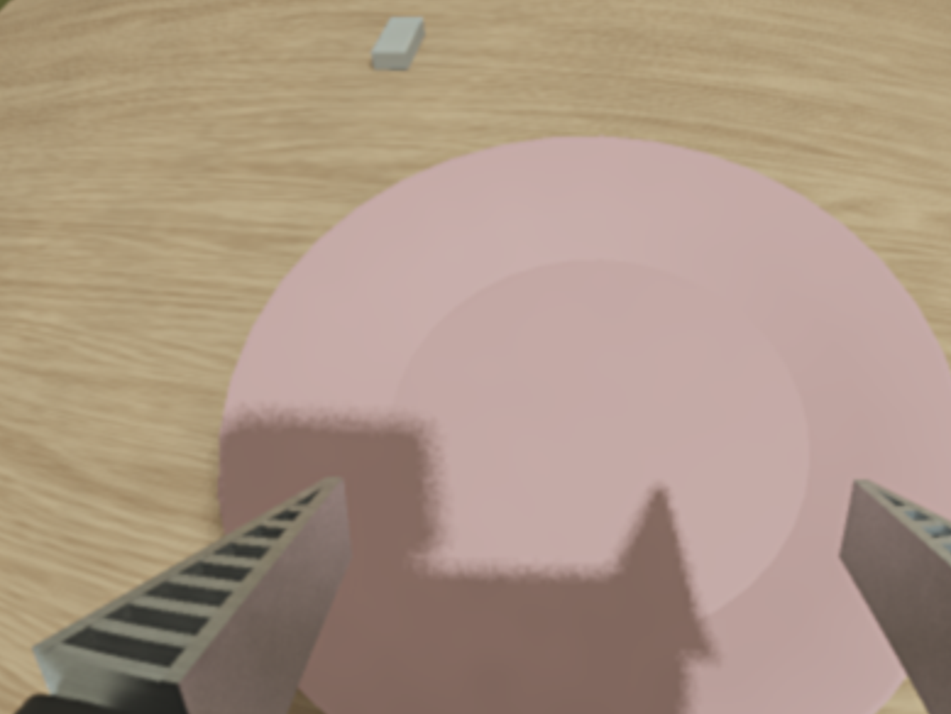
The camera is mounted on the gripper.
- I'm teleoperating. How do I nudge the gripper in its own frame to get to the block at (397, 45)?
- The displacement from the fingertips to the block at (397, 45) in the end-effector frame is 0.089 m to the left, 0.131 m up and 0.248 m forward.
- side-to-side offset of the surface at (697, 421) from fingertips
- I need to move sideways to line up with the surface at (697, 421), and the move is 0.038 m to the right.
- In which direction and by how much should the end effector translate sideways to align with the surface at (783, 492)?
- Seen from the wrist camera, the surface at (783, 492) is offset from the fingertips by 0.064 m to the right.
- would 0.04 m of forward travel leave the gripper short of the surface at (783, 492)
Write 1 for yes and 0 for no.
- 1
